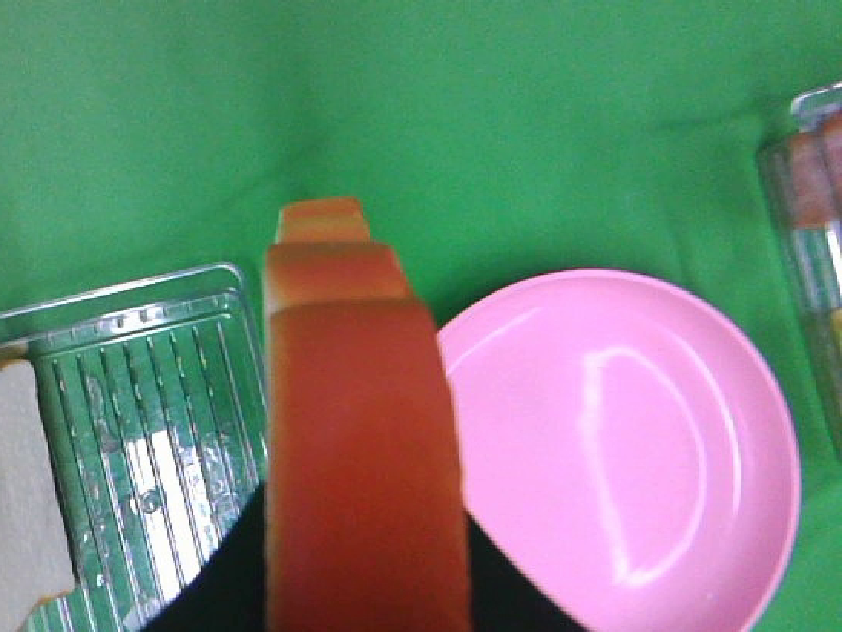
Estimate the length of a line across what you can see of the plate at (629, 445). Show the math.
Real size ~ 19.9 cm
Edge pixels: (482, 301), (771, 591)
Size in the image = sqrt((771 - 482)**2 + (591 - 301)**2) = 409 px
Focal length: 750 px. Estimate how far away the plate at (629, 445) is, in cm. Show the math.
Depth = focal length * real size / size in the image = 750 * 19.9 / 409 = 36.5 cm
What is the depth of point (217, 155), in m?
0.374
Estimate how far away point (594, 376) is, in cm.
38.8
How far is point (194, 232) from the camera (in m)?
0.372
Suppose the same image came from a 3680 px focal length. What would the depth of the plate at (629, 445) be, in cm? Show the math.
Depth = focal length * real size / size in the image = 3680 * 19.9 / 409 = 179.1 cm
